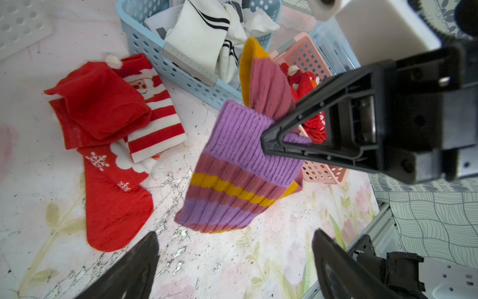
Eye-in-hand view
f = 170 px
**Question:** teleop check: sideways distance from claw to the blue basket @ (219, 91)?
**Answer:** Left by 2.6cm.

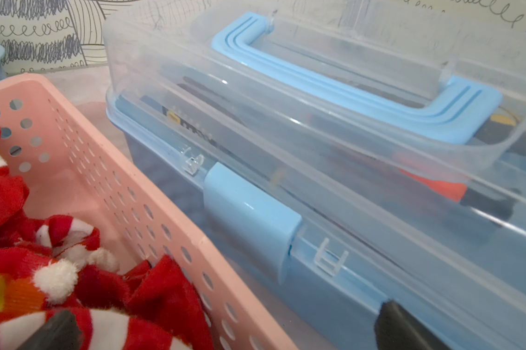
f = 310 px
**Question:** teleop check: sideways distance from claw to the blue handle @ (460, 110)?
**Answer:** Right by 8.9cm.

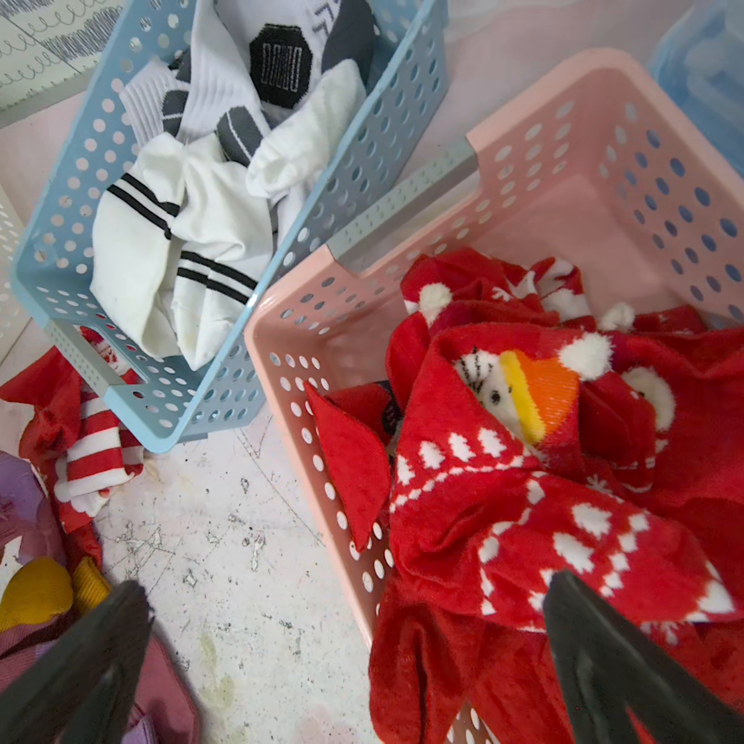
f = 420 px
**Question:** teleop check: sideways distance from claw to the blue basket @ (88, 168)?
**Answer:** Left by 19.5cm.

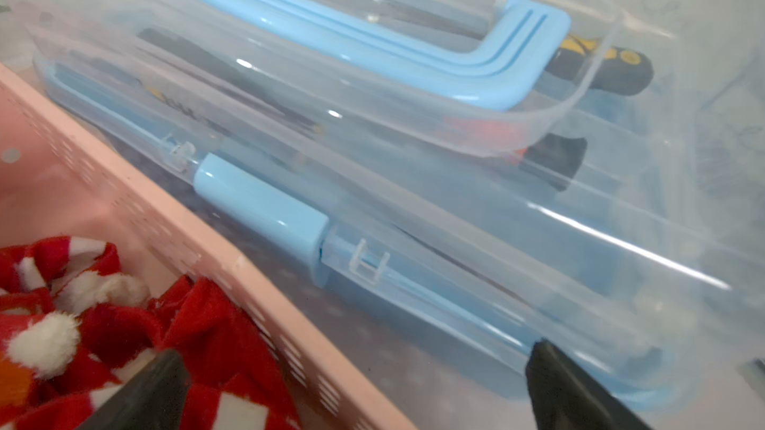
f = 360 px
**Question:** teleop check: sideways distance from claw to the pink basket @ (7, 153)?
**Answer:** Left by 17.5cm.

